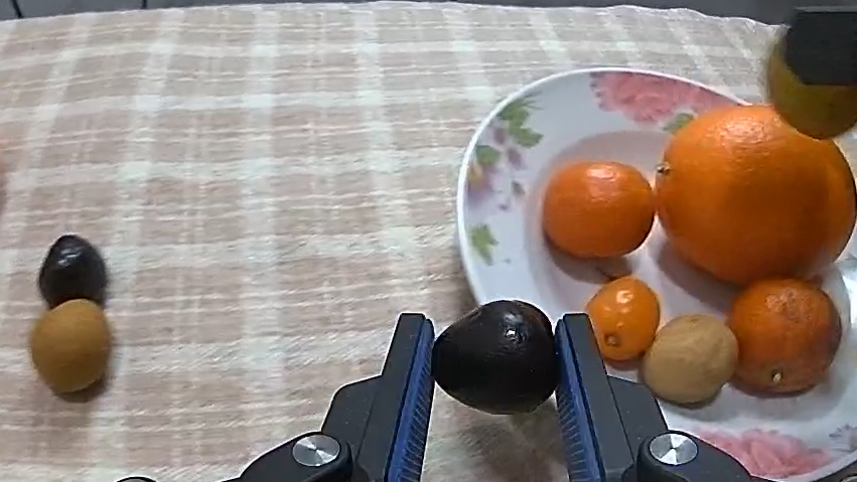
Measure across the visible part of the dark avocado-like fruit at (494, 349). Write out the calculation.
Real span: about 2.2 cm
Endpoints: (494, 301), (494, 414)
Span in the image = 414 - 301 = 113 px
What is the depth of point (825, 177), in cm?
18.4
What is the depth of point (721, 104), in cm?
26.1
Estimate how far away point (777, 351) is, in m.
0.169
